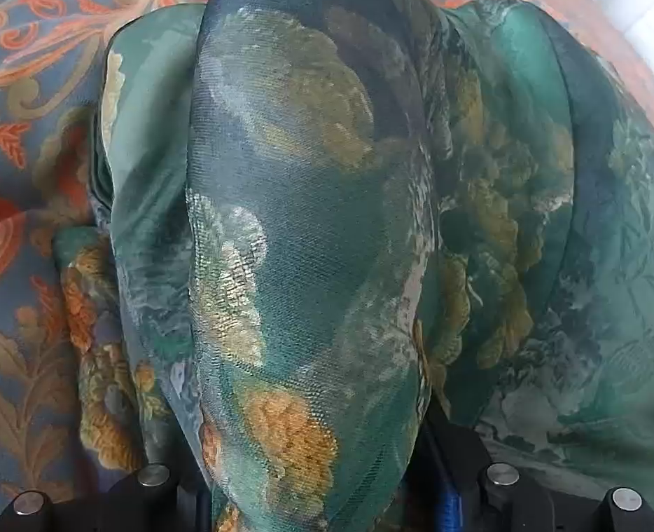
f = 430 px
Q1. How far is the surface at [240, 353] from where the picture was taken? In mm, please.
A1. 60

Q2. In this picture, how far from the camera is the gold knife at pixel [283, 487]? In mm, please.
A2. No gold knife visible

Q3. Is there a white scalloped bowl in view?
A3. No

Q4. What's the range from the camera to the green cloth at pixel [295, 240]? In mm, please.
A4. 61

